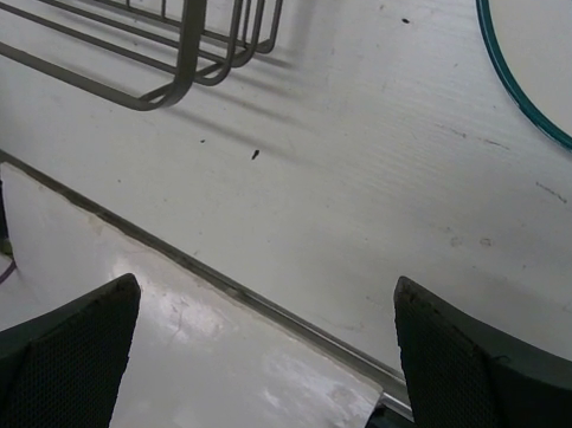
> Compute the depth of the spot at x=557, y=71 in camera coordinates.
196 mm or so.
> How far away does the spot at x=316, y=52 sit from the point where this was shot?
Its depth is about 260 mm.
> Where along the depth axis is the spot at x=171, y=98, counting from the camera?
I'd estimate 174 mm.
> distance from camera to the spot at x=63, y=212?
426 mm, roughly.
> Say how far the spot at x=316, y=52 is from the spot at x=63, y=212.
The distance is about 291 mm.
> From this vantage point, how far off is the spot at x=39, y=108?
I'd say 405 mm.
